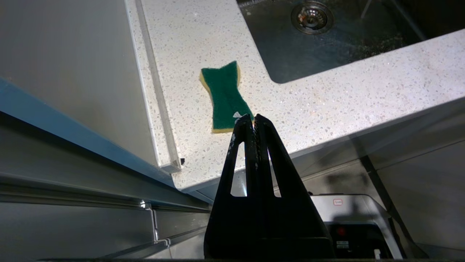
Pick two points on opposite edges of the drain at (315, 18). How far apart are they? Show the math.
Physical size ≈ 11.8 cm
Endpoints: (291, 18), (333, 18)
Size in pixels = 333 - 291 = 42 px
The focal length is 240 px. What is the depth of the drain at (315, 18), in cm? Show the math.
Depth = focal length · physical size / size in pixels = 240 · 11.8 / 42 = 67.4 cm
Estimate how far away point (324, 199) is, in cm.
87.0
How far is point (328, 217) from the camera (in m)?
0.85
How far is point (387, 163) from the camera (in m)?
0.94
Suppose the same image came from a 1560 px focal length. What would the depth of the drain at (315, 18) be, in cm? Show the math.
Depth = focal length · physical size / size in pixels = 1560 · 11.8 / 42 = 438.3 cm
